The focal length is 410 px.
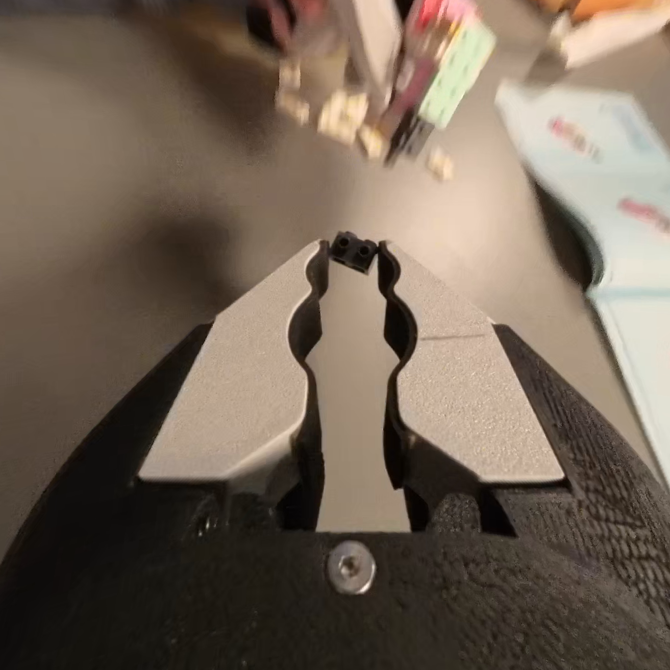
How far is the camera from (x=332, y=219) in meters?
0.223

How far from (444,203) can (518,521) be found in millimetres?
211

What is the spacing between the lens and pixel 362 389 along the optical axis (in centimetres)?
18.9

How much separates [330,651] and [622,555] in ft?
0.131

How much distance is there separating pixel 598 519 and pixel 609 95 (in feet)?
1.270

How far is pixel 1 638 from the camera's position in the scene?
0.180 feet

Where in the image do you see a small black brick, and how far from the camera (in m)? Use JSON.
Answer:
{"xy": [353, 256], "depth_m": 0.141}

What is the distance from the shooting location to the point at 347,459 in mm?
177

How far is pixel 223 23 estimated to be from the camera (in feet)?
0.903

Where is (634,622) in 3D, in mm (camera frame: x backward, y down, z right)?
(-49, 31, 33)

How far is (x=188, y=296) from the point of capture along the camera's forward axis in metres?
0.194

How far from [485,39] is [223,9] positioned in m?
0.246

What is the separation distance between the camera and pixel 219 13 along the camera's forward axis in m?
0.278

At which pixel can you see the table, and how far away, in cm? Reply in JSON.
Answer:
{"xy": [77, 217], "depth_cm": 20.2}

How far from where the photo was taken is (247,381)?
8.4 centimetres

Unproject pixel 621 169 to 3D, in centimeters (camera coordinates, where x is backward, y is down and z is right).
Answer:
(-27.1, -12.0, 20.6)
